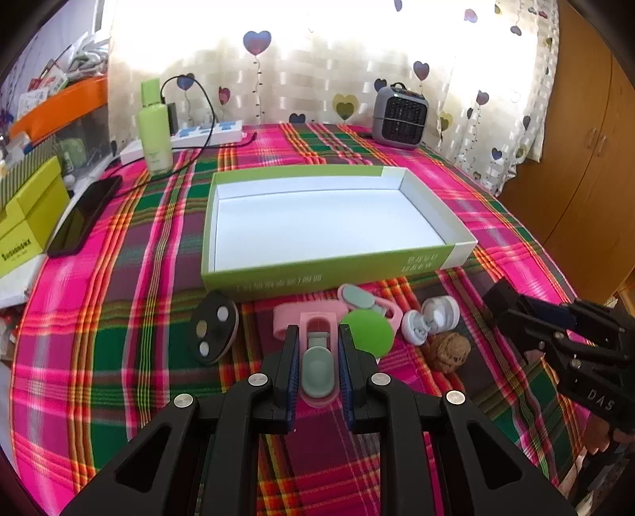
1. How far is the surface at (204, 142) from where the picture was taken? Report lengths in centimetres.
36.1 cm
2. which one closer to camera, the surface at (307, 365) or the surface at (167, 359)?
the surface at (307, 365)
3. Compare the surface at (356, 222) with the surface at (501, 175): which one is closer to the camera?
the surface at (356, 222)
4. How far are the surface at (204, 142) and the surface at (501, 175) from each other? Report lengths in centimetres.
102.1 cm
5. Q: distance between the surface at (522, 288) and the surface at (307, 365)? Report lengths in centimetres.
27.2 cm
